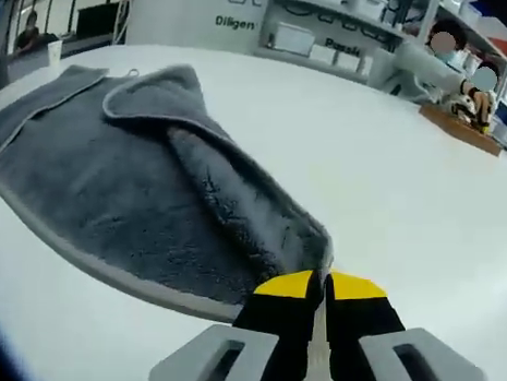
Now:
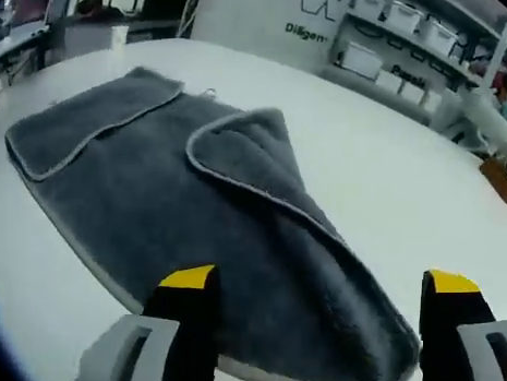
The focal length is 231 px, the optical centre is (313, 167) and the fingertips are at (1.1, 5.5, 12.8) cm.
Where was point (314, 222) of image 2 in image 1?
[205, 127]
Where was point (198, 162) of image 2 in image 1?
[112, 112]
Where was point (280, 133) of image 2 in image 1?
[191, 84]
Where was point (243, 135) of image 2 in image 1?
[153, 86]
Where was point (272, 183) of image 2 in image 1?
[173, 110]
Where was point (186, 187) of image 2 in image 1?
[106, 136]
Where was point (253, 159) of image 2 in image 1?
[161, 102]
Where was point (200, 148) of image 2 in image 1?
[115, 102]
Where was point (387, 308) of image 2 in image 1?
[293, 209]
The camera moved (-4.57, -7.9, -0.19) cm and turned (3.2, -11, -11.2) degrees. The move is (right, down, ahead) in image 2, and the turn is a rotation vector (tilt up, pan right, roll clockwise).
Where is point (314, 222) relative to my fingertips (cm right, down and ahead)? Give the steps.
In image 1: (205, 127)
Lens distortion: noticeable, but triangulation still works here
Corrected for the turn = (205, 127) rotated by (-3.2, 11, 11.2) degrees = (263, 128)
Shift in y = 128 - 222 = -94 px
Pixels from centre = 128 - 167 = -39 px
Depth = (focal length × move down - pixels from centre × move ahead) / shift = (231 × (-7.9) - (-39) × (-0.19)) / (-94) = (-1824.9 - 7.41) / (-94) = -1832.31 / (-94) = 19.5 cm
Right of the camera = (x - centre x) × depth / focal length = (314 - 313) × 19.5 / 231 = 0.1 cm
Down from the camera = (y - centre y) × depth / focal length = (222 - 167) × 19.5 / 231 = 4.6 cm
Offset = (right, down, depth) - fingertips = (0.1, 4.6, 19.5) - (1.1, 5.5, 12.8) = (-1.0, -0.9, 6.7) cm
Would the fingertips close on that exact spot? no
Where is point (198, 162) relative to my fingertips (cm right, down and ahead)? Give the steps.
In image 1: (112, 112)
Lens distortion: too large to triangulate
Estimated depth ≈ 22.9 cm
Right of the camera ≈ -12.4 cm
Down from the camera ≈ -0.5 cm
Offset = (right, down, depth) - fingertips = (-12.4, -0.5, 22.9) - (1.1, 5.5, 12.8) = (-13.5, -6.0, 10.1) cm
Would the fingertips close on that exact spot? no
